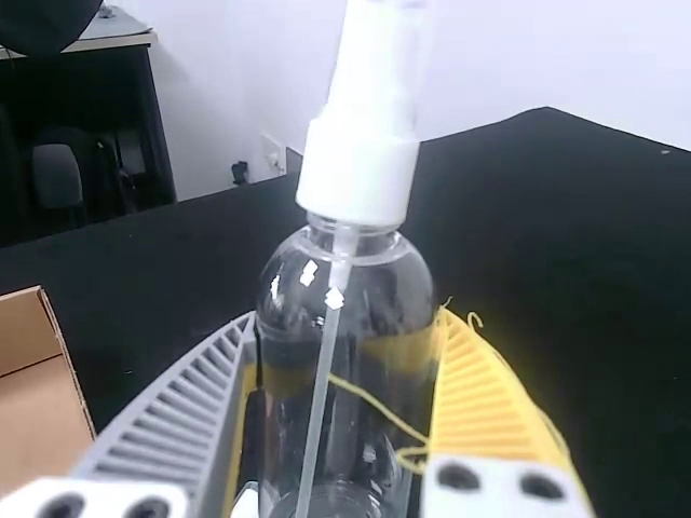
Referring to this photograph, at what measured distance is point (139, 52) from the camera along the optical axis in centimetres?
132.3

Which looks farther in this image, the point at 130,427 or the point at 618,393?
the point at 618,393

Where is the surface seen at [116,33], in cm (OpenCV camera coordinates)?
(-55.6, -56.0, 126.4)

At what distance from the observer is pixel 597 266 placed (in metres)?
0.44

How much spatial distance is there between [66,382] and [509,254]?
376 mm

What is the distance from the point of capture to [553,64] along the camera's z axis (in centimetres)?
76.7

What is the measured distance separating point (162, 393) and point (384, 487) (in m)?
0.06

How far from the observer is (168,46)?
4.931 feet

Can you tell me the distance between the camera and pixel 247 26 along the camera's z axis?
1439mm

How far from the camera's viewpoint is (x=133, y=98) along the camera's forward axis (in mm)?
1370

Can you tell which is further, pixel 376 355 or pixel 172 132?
pixel 172 132

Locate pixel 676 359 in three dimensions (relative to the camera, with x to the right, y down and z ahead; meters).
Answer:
(0.233, 0.073, 0.333)

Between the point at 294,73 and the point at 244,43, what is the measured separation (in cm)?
26.5

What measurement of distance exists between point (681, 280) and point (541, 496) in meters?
0.43

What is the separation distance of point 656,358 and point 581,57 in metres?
0.56

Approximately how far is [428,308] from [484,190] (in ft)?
1.72

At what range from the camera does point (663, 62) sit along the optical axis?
0.65 metres

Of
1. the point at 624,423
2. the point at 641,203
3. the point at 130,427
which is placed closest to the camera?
the point at 130,427

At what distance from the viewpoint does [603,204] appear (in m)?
0.55

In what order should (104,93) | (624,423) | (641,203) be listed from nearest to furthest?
(624,423), (641,203), (104,93)

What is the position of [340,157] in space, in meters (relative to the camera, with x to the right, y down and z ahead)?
(0.002, -0.018, 0.095)

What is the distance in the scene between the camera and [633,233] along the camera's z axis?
49.1 centimetres
